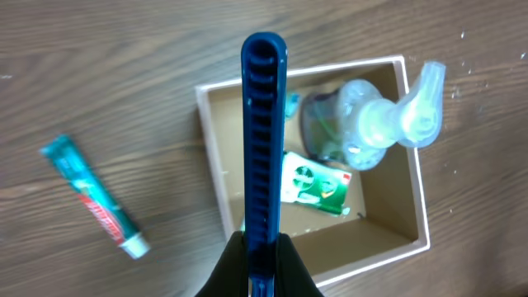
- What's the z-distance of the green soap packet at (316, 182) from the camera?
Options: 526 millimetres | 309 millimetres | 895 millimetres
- 309 millimetres
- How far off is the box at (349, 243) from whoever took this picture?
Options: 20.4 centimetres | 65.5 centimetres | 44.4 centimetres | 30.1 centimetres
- 30.1 centimetres
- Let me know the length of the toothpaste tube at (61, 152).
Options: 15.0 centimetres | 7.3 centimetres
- 15.0 centimetres
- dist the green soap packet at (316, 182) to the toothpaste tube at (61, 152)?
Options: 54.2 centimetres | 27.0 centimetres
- 27.0 centimetres
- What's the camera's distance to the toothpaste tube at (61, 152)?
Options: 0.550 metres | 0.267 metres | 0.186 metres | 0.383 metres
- 0.267 metres
